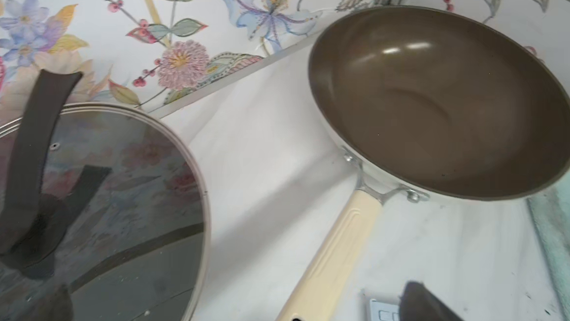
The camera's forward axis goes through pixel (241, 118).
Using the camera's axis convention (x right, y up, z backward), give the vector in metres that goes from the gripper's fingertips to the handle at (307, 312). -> (0.048, -0.079, -0.138)
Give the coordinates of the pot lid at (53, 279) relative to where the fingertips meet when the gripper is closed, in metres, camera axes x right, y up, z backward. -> (-0.165, -0.087, -0.201)
